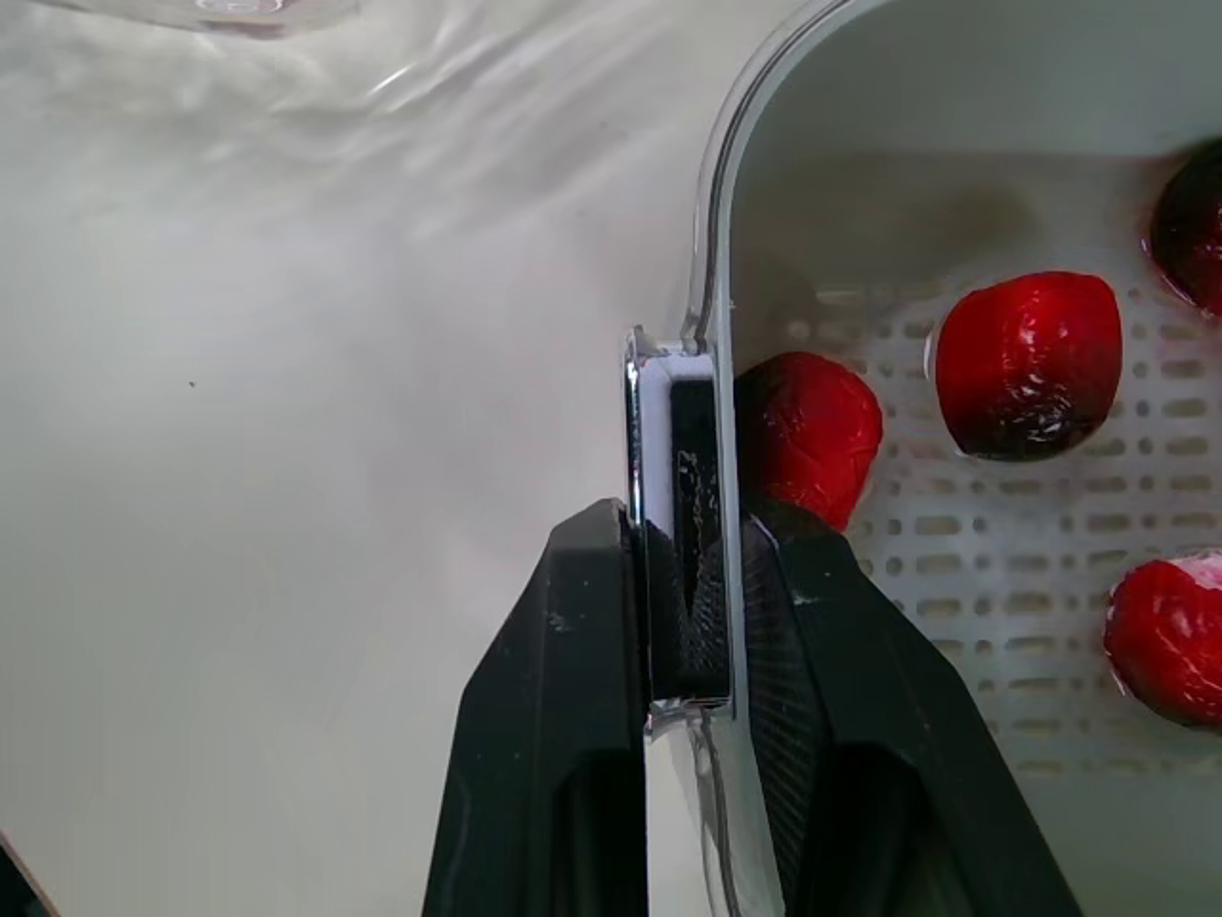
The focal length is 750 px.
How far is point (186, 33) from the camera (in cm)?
16.4
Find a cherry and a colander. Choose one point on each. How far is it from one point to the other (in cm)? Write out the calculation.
Cherry: at (1169, 633), depth ≈ 13.0 cm
Colander: at (953, 543), depth ≈ 14.3 cm
Offset in the image plane ≈ 3.6 cm
Depth offset = 14.3 − 13.0 = 1.3 cm
Distance = √(offset in the image plane² + depth offset²) = √(3.6² + 1.3²) = 3.8 cm
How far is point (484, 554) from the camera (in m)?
0.159
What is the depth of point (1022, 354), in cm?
12.1
